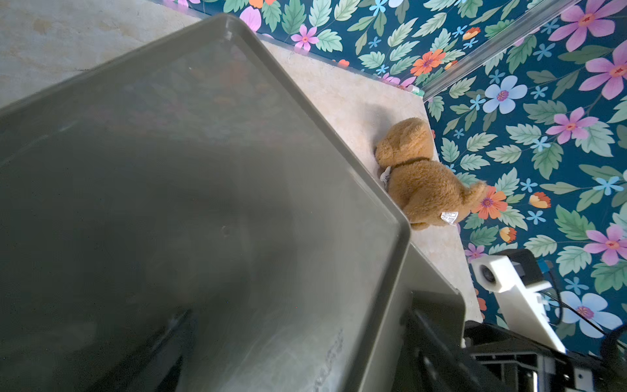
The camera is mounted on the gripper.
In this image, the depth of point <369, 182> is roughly 17.5cm.
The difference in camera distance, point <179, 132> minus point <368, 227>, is -5.4cm.
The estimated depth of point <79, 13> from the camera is 29.1cm.
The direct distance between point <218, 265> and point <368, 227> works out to 10.9cm.
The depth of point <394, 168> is 48.5cm.
